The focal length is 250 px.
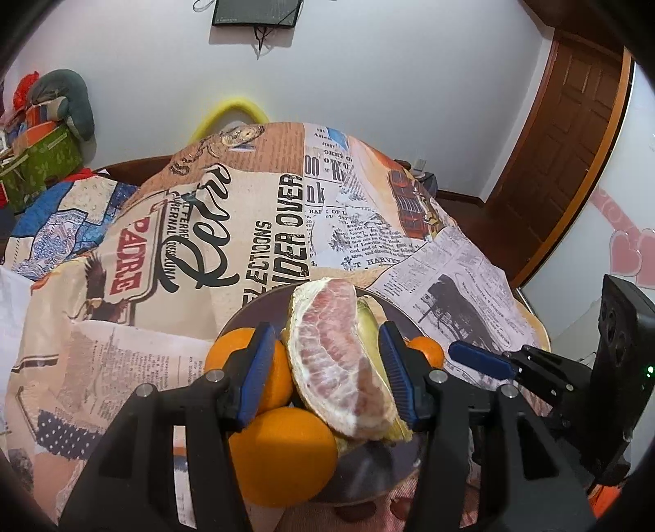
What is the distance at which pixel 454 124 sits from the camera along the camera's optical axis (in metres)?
1.422

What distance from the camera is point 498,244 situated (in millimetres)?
1741

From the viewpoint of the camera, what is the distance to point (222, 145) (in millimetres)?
457

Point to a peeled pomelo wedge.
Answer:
(342, 364)

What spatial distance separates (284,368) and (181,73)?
139.7 centimetres

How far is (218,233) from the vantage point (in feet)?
1.030

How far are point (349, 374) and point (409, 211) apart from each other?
0.360 meters

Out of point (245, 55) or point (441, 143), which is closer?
point (245, 55)

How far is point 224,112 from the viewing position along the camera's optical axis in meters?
1.041

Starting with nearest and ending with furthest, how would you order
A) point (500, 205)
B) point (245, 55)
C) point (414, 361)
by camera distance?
point (414, 361) → point (245, 55) → point (500, 205)

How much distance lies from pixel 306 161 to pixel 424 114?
133.9cm

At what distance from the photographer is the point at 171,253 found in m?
0.248

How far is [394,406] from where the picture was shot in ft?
0.428

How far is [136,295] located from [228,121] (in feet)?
4.058

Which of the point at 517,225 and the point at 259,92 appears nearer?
the point at 259,92

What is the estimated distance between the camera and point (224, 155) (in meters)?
0.422

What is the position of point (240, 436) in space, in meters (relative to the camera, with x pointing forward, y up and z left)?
(0.098, -0.085, 0.044)

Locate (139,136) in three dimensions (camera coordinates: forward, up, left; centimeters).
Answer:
(95.6, 70.0, 103.8)
